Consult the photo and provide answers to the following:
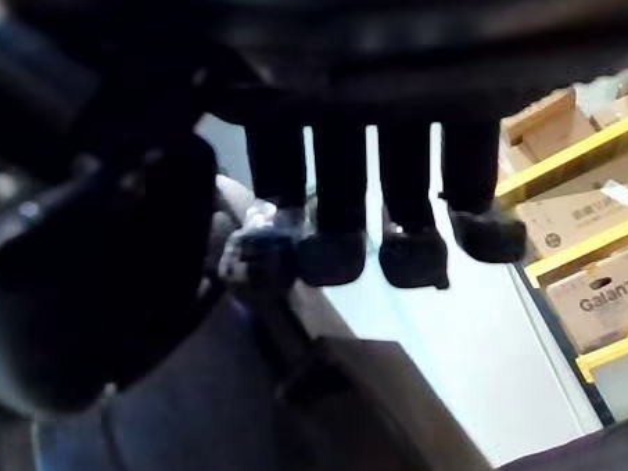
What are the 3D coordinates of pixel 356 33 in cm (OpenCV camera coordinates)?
(0.5, -2.5, 5.1)

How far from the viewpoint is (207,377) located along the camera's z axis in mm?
103

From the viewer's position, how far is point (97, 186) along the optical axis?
2.28 inches

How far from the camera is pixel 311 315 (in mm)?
102

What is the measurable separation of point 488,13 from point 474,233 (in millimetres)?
75

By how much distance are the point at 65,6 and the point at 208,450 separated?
9.8 centimetres

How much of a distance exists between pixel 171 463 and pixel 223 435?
0.02 m

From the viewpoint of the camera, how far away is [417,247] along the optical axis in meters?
0.12

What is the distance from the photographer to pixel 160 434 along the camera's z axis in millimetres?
110

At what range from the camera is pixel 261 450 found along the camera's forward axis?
102 mm

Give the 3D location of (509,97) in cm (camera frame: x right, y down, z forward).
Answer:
(3.1, -2.1, 6.3)

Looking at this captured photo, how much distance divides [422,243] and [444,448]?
0.163ft

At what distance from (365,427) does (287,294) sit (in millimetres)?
33

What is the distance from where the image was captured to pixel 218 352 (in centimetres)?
10.1

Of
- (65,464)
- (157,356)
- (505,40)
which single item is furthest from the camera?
(65,464)

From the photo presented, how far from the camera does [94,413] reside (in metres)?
0.11

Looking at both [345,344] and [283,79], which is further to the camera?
[345,344]

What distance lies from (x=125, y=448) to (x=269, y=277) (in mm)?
63

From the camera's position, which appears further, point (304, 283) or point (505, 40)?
point (304, 283)

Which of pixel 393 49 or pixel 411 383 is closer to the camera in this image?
pixel 393 49

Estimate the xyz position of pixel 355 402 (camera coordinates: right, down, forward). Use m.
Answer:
(0.009, 0.036, 0.092)

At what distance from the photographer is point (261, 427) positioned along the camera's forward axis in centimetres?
10.1

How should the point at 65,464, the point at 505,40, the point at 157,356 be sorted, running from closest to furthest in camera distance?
the point at 505,40
the point at 157,356
the point at 65,464
